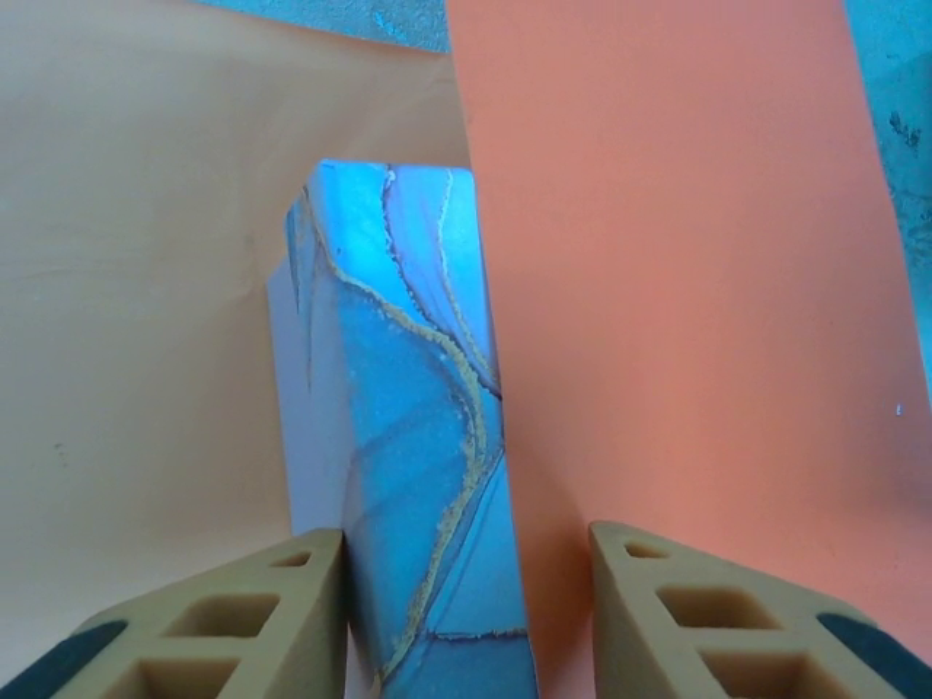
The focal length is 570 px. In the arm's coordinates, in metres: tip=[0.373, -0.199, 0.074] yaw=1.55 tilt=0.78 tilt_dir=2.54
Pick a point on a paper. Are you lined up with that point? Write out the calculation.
Paper: pixel (166, 124)
Going straight down, the gripper lands at: (465, 552)
Gap right in the image ≈ -0.051 m
Gap up in the image ≈ 0.091 m
Image right, in the arm's axes = (cos(yaw), sin(yaw)) = (cos(1.55), sin(1.55)) = (0.021, 1.000)
Image up, in the arm's axes = (-sin(yaw), cos(yaw)) = (-1.000, 0.021)
Move = gap right * image right + gap up * image up = -0.051 * (0.021, 1.000) + 0.091 * (-1.000, 0.021) = (-0.092, -0.049) m
Goal = tip + move = (0.373, -0.199) + (-0.092, -0.049) = (0.281, -0.248) m
Distance to move = sqrt((-0.092)^2 + (-0.049)^2) = 0.104 m
Lined up (within 0.02 m)? 0.104 >= 0.02, so no
